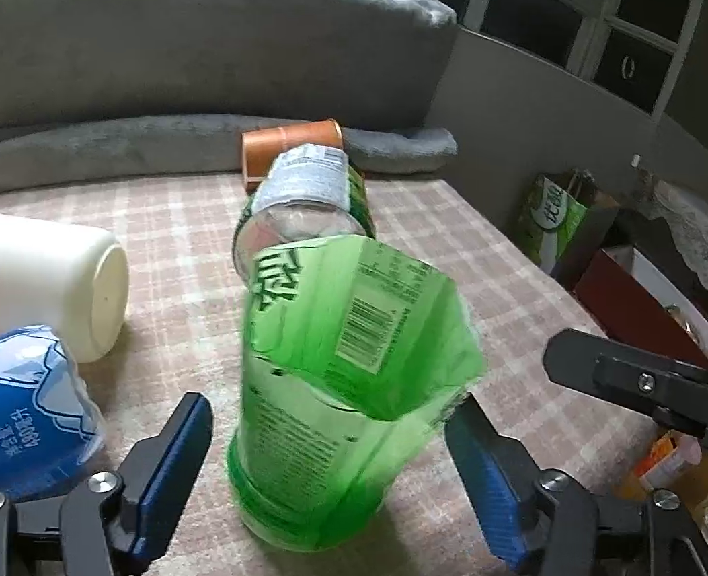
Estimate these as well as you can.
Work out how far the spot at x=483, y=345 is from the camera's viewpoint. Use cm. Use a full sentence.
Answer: The distance between the camera and the spot at x=483, y=345 comes out to 27.3 cm.
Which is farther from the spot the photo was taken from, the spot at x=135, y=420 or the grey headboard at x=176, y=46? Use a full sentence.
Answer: Comparing the spot at x=135, y=420 with the grey headboard at x=176, y=46, the object at greater depth is the grey headboard at x=176, y=46.
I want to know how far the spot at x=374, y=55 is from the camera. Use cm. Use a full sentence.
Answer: The distance between the camera and the spot at x=374, y=55 comes out to 40.3 cm.
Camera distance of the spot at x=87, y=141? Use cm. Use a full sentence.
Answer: In camera coordinates, the spot at x=87, y=141 has a depth of 29.7 cm.
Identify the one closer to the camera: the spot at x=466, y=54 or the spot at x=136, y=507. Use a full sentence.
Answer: For the spot at x=466, y=54 versus the spot at x=136, y=507, closer to the camera is the spot at x=136, y=507.
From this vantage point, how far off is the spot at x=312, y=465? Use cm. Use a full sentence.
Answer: Along the camera's viewing axis, the spot at x=312, y=465 is 9.2 cm out.
